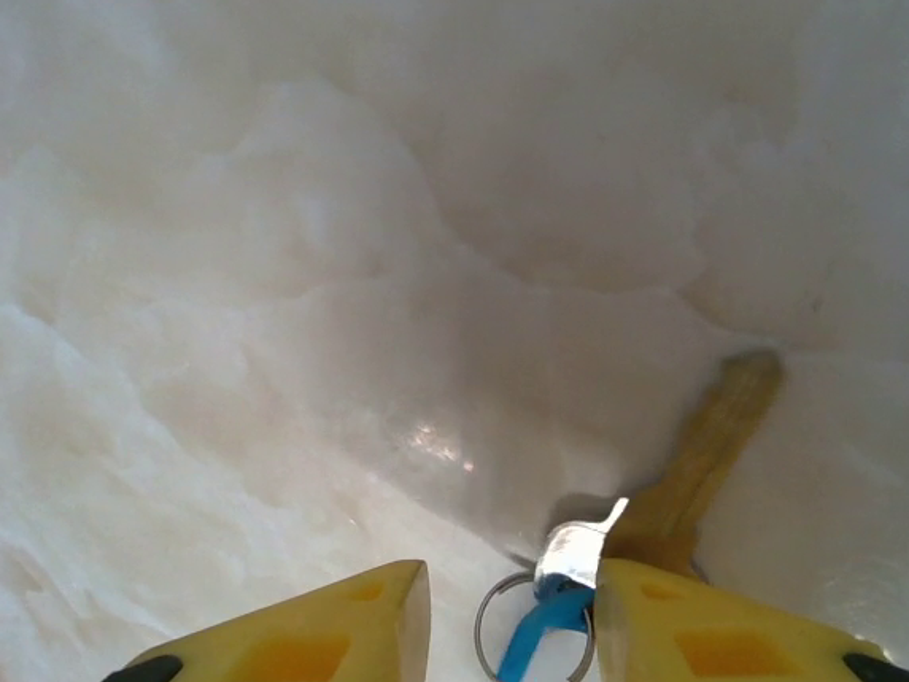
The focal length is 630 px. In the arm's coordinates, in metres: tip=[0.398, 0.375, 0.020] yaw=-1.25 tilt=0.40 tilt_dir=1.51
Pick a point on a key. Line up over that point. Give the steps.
Key: at (533, 673)
Going straight down, the gripper lands at: (530, 559)
Gap right in the image ~ 0.001 m
Gap up in the image ~ -0.023 m
Image right, in the arm's axes = (cos(yaw), sin(yaw)) = (cos(-1.25), sin(-1.25)) = (0.315, -0.949)
Image up, in the arm's axes = (-sin(yaw), cos(yaw)) = (0.949, 0.315)
Move = gap right * image right + gap up * image up = 0.001 * (0.315, -0.949) + (-0.023) * (0.949, 0.315) = (-0.022, -0.008) m
New position = tip + move = (0.398, 0.375) + (-0.022, -0.008) = (0.376, 0.367) m
Length of the move = sqrt((-0.022)**2 + (-0.008)**2) = 0.023 m
Lined up before the move (within 0.02 m)? 0.023 >= 0.02, so no
